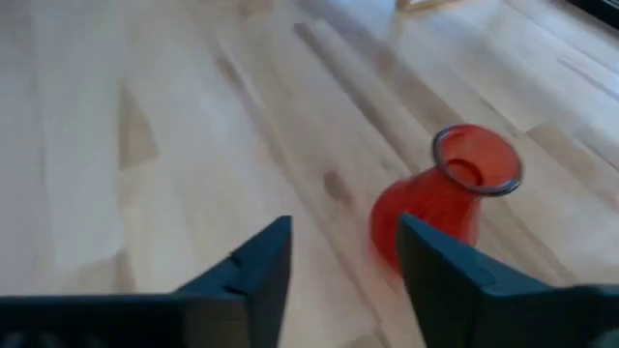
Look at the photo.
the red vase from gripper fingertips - 9 centimeters.
